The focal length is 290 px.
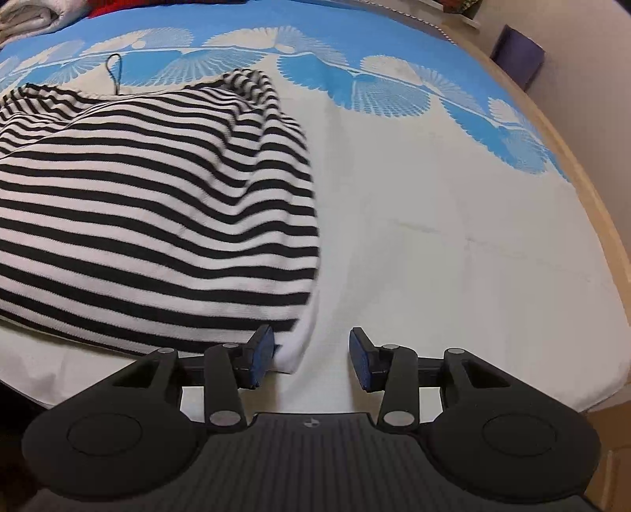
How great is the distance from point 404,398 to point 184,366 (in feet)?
0.22

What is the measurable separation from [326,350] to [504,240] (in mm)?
235

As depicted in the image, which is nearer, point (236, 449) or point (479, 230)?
point (236, 449)

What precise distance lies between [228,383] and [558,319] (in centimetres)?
33.2

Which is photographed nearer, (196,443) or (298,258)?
(196,443)

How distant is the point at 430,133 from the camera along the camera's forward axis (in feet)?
1.17

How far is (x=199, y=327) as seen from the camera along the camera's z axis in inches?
6.31

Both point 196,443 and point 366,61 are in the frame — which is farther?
point 366,61

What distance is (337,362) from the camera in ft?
0.60

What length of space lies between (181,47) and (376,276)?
529mm

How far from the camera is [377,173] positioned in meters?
0.28

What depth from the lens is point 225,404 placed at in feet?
0.20

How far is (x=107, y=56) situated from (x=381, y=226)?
1.968ft

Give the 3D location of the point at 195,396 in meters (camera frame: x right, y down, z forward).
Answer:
(-0.065, 0.072, 0.136)

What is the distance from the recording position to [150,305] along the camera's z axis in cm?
15.2

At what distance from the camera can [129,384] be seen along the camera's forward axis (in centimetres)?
6.7

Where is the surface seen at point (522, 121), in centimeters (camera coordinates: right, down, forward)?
(48.3, -33.0, 50.3)

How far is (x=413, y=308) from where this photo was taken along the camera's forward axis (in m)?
0.21

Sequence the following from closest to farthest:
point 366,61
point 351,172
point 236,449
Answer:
point 236,449 < point 351,172 < point 366,61

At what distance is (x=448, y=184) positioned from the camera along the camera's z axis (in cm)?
29.9

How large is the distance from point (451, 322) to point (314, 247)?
0.12 meters

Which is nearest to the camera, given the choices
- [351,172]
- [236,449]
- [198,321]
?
[236,449]

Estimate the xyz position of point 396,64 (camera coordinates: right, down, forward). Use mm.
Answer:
(169, -413, 495)
